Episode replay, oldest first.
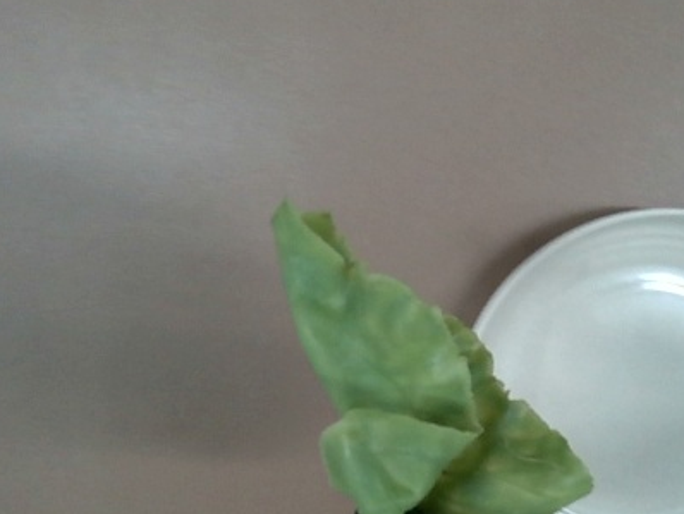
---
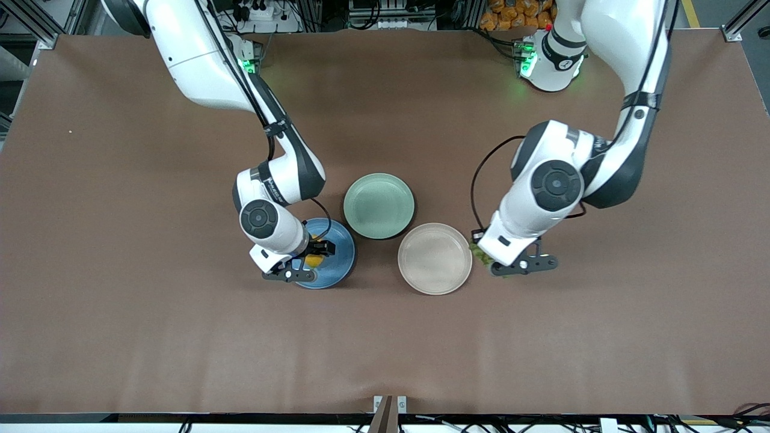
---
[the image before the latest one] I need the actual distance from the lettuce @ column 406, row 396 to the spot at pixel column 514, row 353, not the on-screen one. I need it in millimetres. 204 millimeters.
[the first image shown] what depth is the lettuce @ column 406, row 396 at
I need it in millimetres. 145 millimeters.
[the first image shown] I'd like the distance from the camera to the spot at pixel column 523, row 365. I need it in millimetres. 335 millimeters.
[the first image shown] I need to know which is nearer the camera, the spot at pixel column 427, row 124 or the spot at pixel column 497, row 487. The spot at pixel column 497, row 487.
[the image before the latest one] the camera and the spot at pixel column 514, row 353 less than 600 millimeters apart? Yes.
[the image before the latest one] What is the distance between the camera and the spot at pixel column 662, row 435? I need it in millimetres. 328 millimeters.
